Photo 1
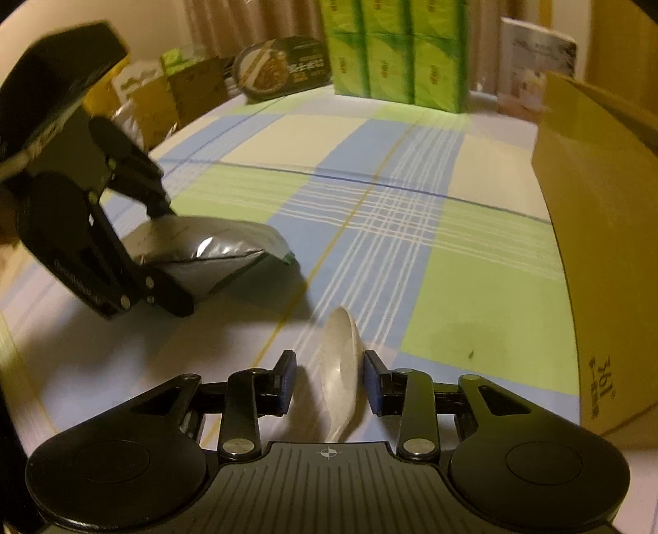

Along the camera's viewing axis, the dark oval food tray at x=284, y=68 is 20 inches out.
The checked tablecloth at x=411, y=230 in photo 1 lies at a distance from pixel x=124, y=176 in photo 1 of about 9 inches.
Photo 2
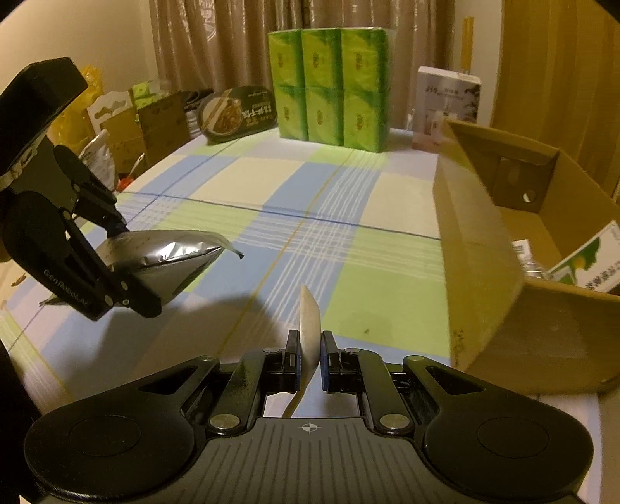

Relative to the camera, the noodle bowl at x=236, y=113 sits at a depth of 24 inches.
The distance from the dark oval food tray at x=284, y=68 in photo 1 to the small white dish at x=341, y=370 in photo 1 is 24 inches.
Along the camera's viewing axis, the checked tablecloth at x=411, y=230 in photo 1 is 10 inches out.
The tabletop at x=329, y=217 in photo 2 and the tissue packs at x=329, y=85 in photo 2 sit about 12 inches from each other.
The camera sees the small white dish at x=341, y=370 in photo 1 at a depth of 6 inches.
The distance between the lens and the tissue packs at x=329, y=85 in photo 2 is 19 inches.
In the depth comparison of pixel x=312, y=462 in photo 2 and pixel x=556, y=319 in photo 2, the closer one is pixel x=312, y=462 in photo 2.
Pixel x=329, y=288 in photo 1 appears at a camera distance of 8 inches.
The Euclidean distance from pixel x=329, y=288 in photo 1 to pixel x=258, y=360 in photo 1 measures 3 inches.
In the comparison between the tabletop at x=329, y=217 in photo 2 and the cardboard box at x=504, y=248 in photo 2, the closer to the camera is the cardboard box.
